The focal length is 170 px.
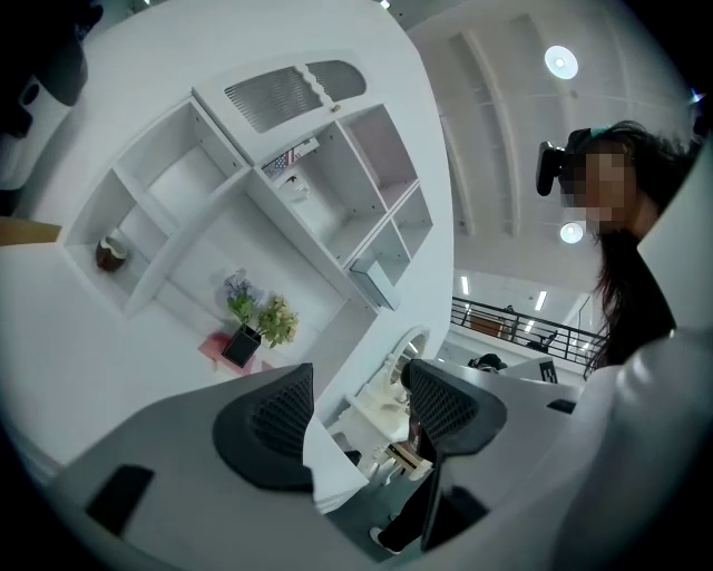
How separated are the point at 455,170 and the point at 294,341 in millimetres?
5467

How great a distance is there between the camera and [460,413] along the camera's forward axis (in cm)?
5.1

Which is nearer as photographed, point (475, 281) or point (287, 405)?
point (287, 405)

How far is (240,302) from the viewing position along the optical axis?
507mm

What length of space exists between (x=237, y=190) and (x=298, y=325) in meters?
0.57

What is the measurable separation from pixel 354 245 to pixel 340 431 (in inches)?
46.91

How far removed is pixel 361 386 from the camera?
117.4cm

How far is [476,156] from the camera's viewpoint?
329.0 centimetres

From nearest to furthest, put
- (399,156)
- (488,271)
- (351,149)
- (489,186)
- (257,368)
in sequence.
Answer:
(351,149)
(257,368)
(399,156)
(489,186)
(488,271)

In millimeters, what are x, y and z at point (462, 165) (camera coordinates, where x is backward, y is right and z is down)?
(-3677, 2898, -3262)

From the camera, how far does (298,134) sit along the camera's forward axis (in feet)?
1.22

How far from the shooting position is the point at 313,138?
47.4cm

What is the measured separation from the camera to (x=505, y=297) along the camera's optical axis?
490.1cm

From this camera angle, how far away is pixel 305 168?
0.64 m

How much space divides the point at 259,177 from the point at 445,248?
5.887 feet

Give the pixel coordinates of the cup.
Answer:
(109, 254)

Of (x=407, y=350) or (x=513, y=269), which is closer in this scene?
(x=407, y=350)

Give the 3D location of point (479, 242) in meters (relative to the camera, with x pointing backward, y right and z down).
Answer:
(-5.048, 4.213, -1.399)
